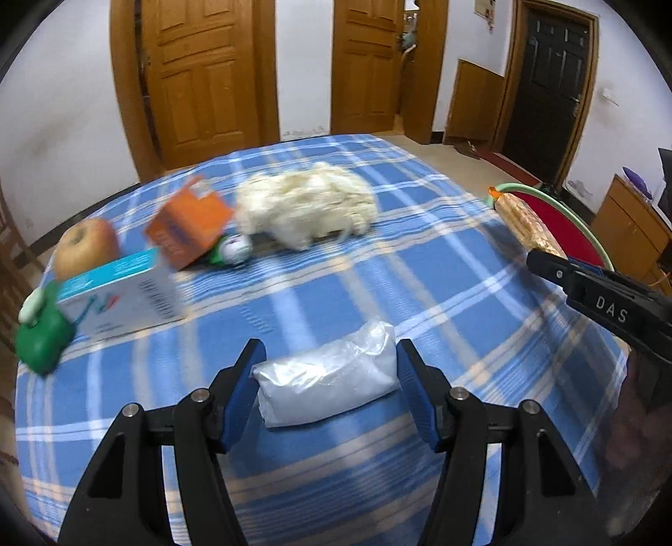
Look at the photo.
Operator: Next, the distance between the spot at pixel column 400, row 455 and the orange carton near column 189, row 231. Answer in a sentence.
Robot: Between the spot at pixel column 400, row 455 and the orange carton near column 189, row 231, the distance is 175 millimetres.
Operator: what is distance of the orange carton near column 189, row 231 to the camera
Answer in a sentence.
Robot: In camera coordinates, the orange carton near column 189, row 231 has a depth of 147 millimetres.
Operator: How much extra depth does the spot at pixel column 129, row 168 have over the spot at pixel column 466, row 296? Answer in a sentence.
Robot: Relative to the camera, the spot at pixel column 129, row 168 is deeper than the spot at pixel column 466, row 296 by 974 millimetres.
